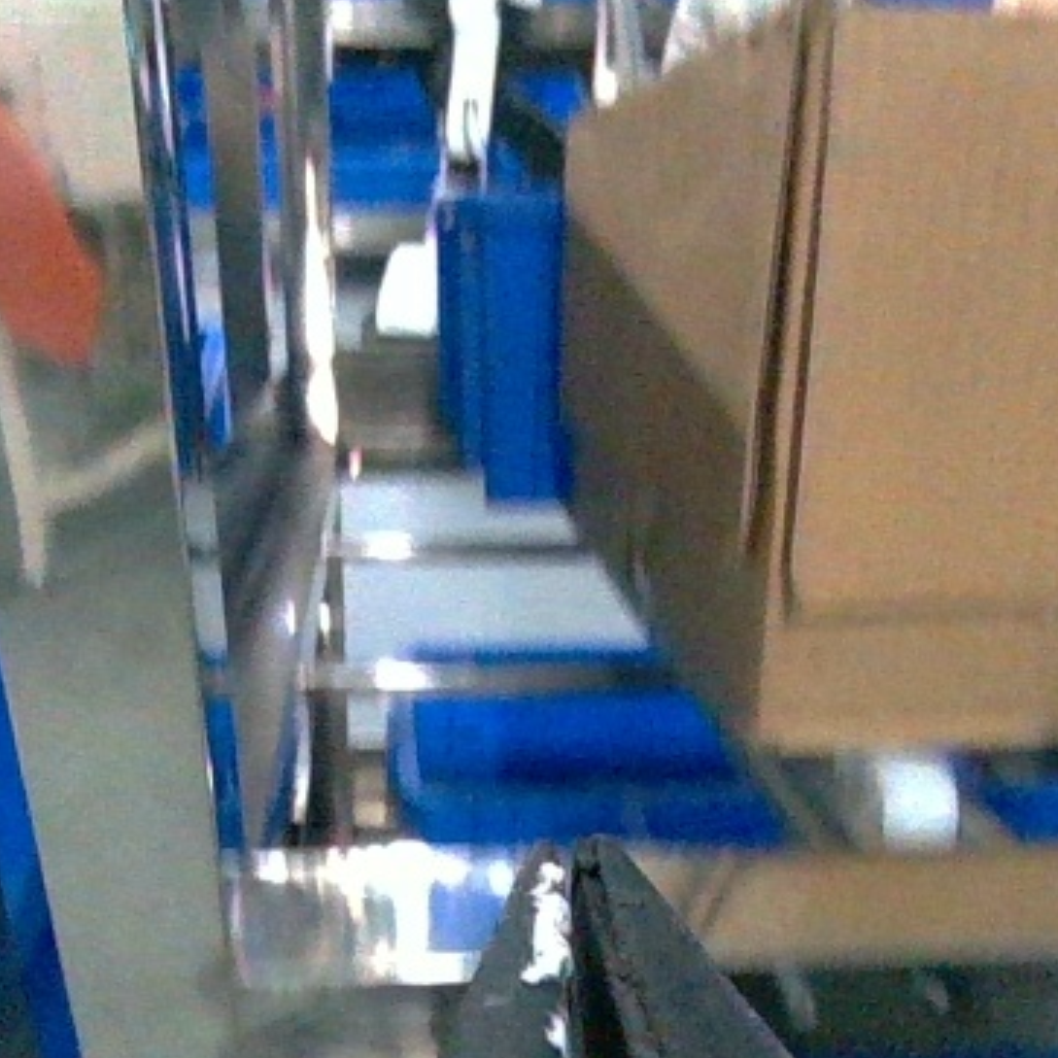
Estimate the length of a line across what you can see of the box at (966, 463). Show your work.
True size ≈ 19.7 cm
Endpoints: (966, 13), (966, 741)
Apparent size = 741 - 13 = 728 px
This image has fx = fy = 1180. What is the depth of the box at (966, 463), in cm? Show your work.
Depth = focal length × true size / apparent size = 1180 × 19.7 / 728 = 31.9 cm
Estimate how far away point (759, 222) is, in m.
0.31
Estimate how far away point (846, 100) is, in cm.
28.3
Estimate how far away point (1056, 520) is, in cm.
32.2
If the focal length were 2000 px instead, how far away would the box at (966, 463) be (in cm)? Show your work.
Depth = focal length × true size / apparent size = 2000 × 19.7 / 728 = 54.1 cm
